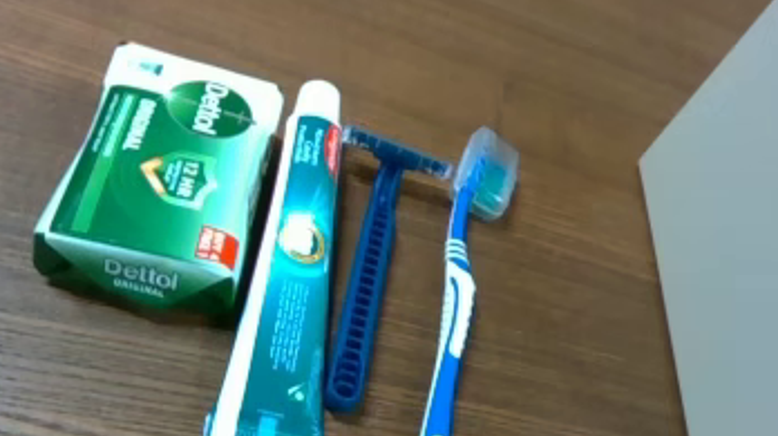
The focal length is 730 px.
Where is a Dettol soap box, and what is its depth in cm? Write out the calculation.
Pixel: (144, 224)
Edge pixels: (74, 157), (252, 208)
Size in the image = sqrt((252 - 74)^2 + (208 - 157)^2) = 185 px
Real size ≈ 5.2 cm
Depth = focal length * real size / size in the image = 730 * 5.2 / 185 = 20.5 cm
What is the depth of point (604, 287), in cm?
30.5
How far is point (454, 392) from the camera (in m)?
0.248
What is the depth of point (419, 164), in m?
0.281
